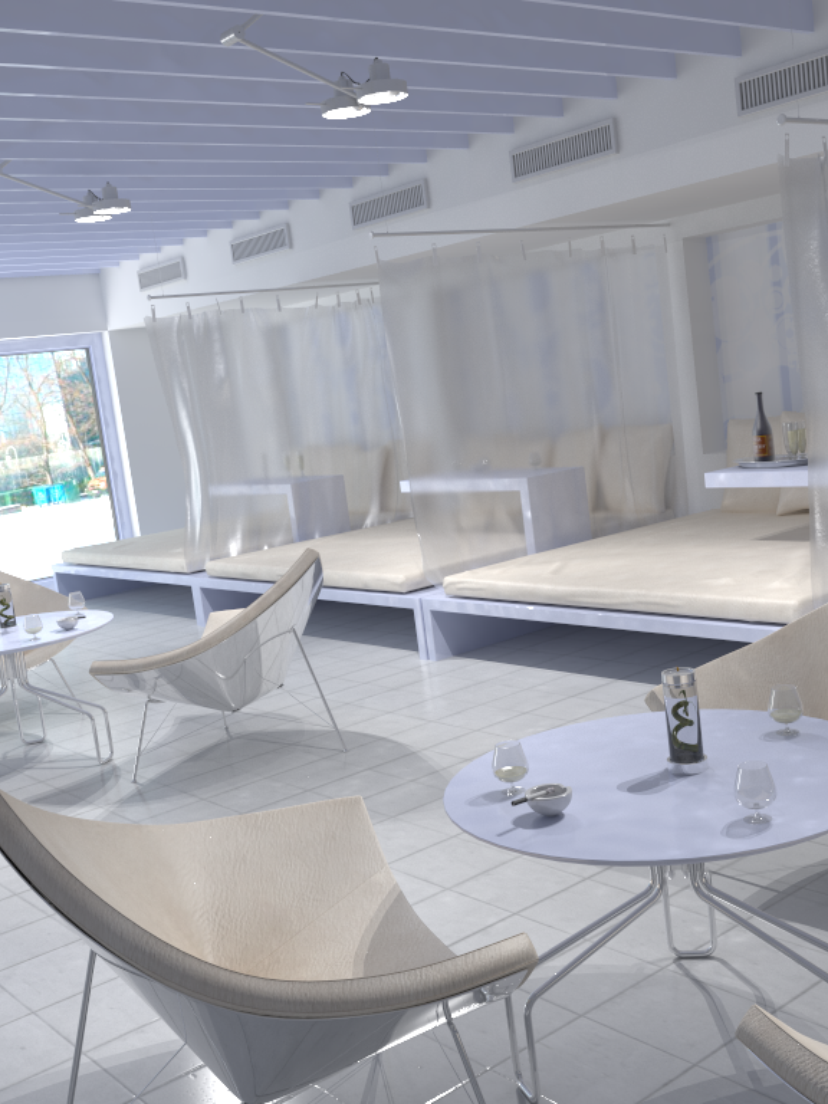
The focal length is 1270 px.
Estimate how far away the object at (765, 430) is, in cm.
554.7
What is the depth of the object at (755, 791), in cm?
206.1
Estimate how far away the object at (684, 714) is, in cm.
234.6
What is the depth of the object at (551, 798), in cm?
220.5
